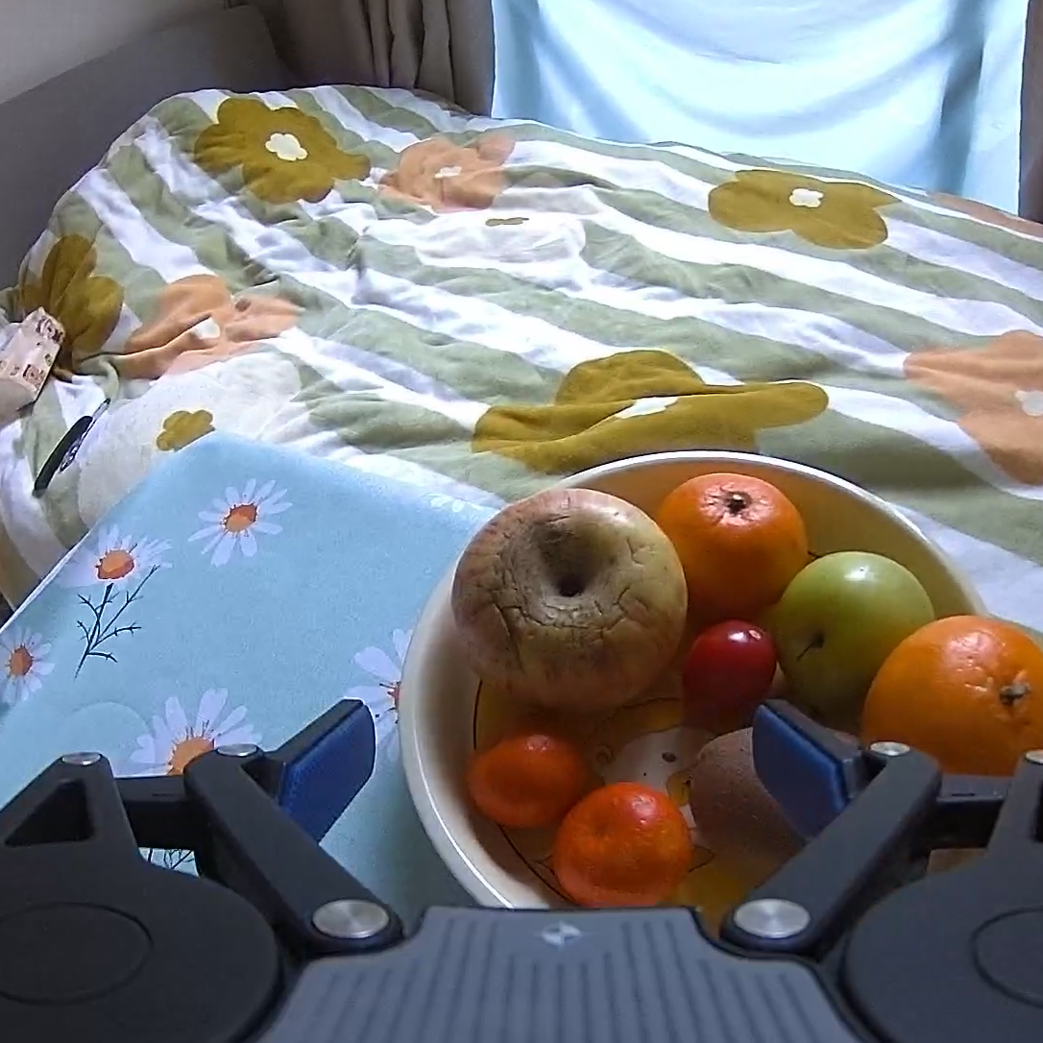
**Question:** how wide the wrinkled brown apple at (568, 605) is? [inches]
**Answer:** 2.8 inches

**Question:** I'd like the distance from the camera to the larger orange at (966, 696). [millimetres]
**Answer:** 153 millimetres

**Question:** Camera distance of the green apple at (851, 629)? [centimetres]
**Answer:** 20.5 centimetres

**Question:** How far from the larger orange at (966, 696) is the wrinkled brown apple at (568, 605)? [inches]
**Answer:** 4.4 inches

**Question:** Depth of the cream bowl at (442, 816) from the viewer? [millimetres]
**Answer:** 192 millimetres

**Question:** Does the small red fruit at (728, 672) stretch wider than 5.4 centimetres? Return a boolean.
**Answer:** false

